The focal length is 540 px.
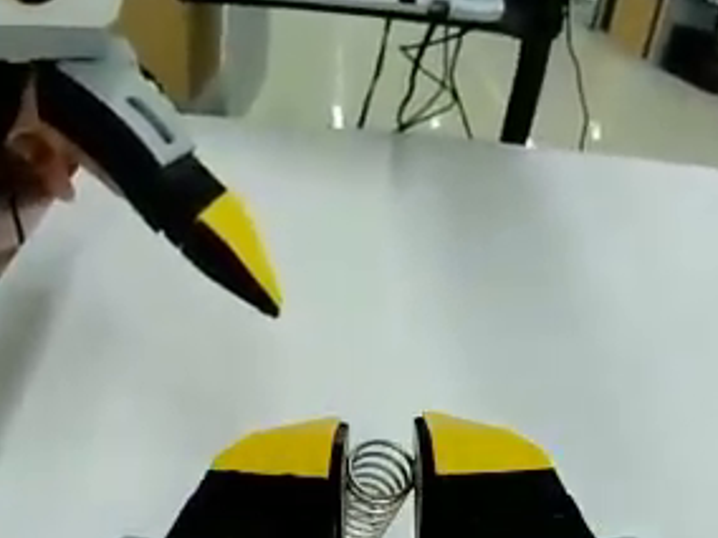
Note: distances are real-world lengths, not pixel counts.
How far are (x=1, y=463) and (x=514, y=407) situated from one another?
249mm

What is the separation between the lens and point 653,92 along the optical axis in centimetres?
363.2

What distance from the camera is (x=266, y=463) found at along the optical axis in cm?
9.4

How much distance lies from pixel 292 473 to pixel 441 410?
7.01 inches

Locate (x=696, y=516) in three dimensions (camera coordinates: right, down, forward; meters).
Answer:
(0.164, 0.131, 0.207)

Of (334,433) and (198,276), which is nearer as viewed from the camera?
(334,433)

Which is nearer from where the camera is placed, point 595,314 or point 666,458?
point 666,458

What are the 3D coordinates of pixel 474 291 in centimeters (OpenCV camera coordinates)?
(7.2, 1.5, 33.3)

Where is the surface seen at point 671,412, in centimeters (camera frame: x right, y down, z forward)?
(17.6, 8.9, 26.2)

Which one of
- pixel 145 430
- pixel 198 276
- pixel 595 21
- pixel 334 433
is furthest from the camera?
pixel 595 21

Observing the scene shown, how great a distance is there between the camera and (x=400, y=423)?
250 millimetres

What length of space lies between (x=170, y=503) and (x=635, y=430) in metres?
0.230

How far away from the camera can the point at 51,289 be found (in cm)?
28.1

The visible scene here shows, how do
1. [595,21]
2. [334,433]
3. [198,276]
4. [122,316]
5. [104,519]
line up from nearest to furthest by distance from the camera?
1. [334,433]
2. [104,519]
3. [122,316]
4. [198,276]
5. [595,21]

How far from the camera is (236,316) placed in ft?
0.957

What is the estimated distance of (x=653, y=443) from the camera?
0.802ft

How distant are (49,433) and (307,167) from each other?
11.55 inches

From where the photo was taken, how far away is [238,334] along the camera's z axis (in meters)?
0.281

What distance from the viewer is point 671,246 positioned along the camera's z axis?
401 millimetres

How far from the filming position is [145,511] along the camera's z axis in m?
0.194

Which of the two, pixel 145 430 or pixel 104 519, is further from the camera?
pixel 145 430

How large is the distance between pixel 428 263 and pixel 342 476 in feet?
0.854
